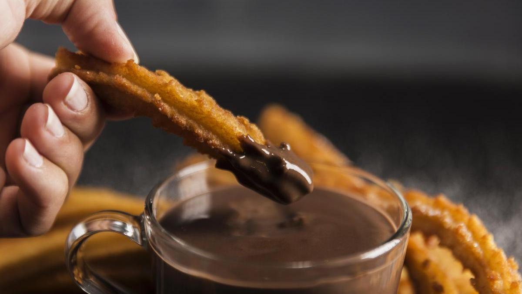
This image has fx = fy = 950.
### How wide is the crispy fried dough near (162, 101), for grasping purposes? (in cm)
I'd say 1.6 cm.

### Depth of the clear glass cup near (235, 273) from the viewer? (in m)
Maybe 0.291 m.

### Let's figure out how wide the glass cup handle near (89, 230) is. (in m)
0.028 m or so.

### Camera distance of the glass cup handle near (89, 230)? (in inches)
It's 12.7 in away.

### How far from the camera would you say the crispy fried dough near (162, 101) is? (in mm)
Its depth is about 314 mm.

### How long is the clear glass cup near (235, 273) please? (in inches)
It's 4.4 in long.

